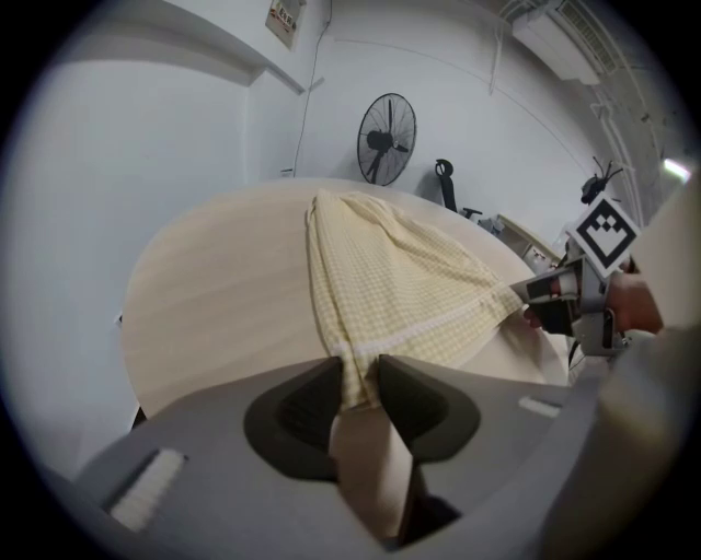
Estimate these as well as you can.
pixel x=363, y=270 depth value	17 cm
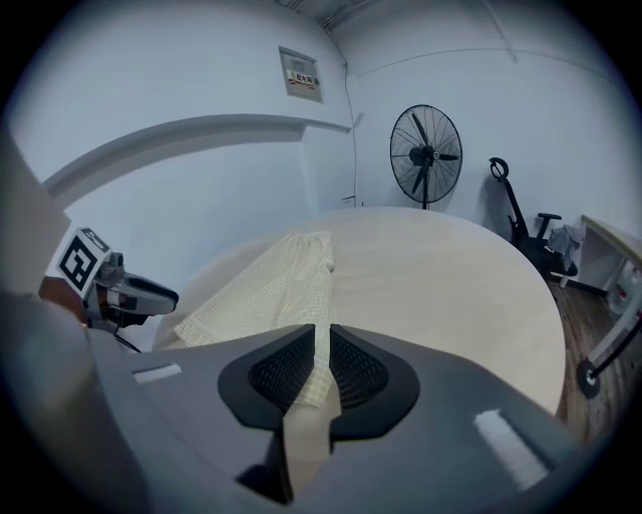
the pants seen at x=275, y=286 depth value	29 cm
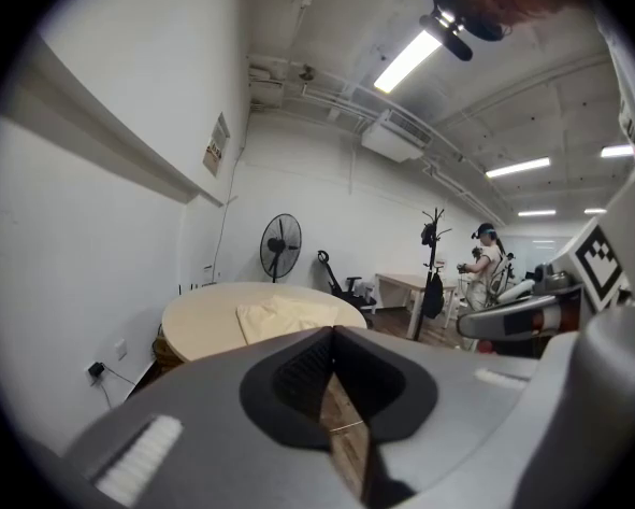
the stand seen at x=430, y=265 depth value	165 cm
